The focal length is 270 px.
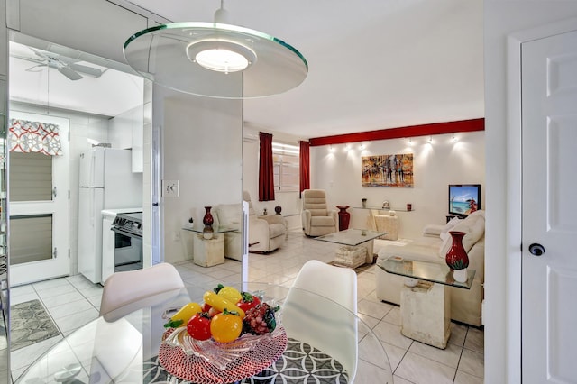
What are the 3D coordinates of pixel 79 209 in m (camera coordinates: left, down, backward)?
(1.56, 0.13, -2.06)

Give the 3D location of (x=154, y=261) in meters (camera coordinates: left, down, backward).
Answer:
(1.02, 0.53, -2.09)

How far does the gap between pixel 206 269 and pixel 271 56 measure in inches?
77.5

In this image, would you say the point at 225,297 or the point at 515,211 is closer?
the point at 225,297

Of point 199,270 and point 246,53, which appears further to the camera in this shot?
point 199,270

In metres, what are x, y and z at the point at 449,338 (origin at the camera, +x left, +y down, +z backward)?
(-1.33, 1.21, -2.28)

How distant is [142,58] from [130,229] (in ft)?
5.02

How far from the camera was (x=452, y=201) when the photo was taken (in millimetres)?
5605

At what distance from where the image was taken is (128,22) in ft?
6.19

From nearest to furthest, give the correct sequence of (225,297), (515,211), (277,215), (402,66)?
(225,297)
(515,211)
(402,66)
(277,215)

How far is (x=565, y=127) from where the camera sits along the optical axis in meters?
1.42

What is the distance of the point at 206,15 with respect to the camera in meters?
1.99

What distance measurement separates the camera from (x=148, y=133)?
6.98ft

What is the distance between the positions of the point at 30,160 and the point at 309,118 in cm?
442

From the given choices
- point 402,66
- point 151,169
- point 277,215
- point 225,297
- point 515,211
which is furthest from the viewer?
point 277,215

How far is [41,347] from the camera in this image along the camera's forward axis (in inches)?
65.4

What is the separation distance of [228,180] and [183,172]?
0.47m

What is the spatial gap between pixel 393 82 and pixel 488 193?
2.22 m

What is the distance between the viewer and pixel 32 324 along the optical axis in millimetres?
1570

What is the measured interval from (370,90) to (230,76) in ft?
9.18

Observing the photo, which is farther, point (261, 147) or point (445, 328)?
point (261, 147)

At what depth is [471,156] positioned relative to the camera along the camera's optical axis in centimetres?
552

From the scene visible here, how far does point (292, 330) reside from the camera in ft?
4.91
